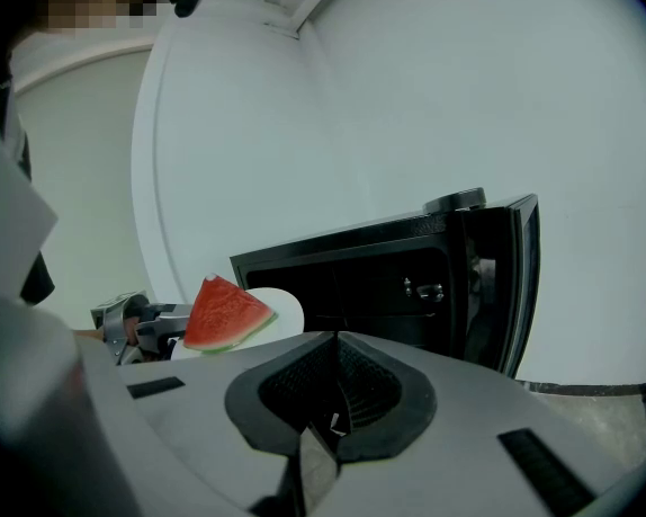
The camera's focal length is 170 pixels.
Q1. What's the distance to the surface at (349, 201) from the camera position? Report lengths in cm. Just the number.
A1. 99.8

Q2. Compared with the surface at (439, 166), is the surface at (382, 143) farther from the camera? (Y/N)
A2. Y

Q3. Distance of the surface at (439, 166) relative to the surface at (386, 121)? Report lengths in cm. Just the number.
A3. 36.0

Q4. Which object has the greater depth, the surface at (367, 151) or the surface at (384, 247)?
A4. surface at (367, 151)

Q5. Please determine whether the surface at (386, 121) is closer to the camera than the surface at (182, 263). (Y/N)
A5. N

Q6. How far off is the surface at (367, 151) from the surface at (384, 247)? Report lengths in cm. Just the number.
A6. 85.2

